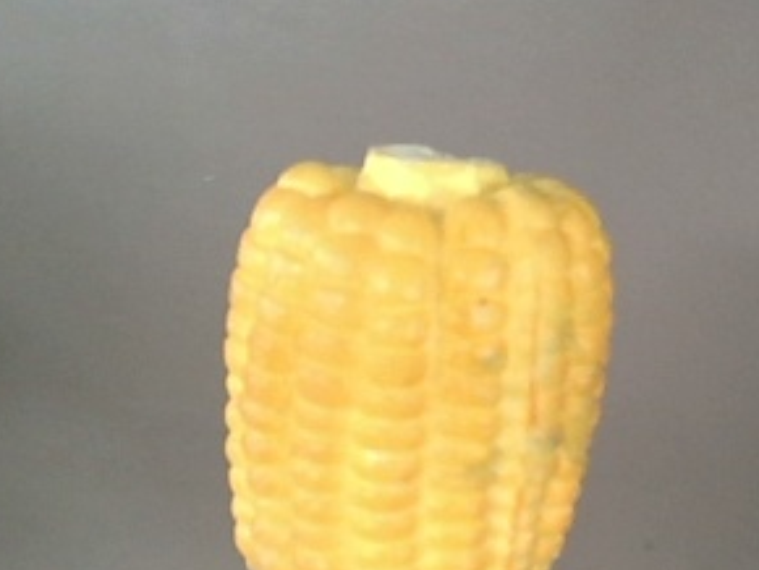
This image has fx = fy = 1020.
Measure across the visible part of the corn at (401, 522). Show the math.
Actual size ≈ 4.2 cm
Edge pixels: (236, 522), (569, 522)
Size in pixels = 569 - 236 = 333 px
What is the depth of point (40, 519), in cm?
54.0
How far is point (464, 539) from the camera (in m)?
0.120
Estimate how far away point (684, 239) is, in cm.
45.6
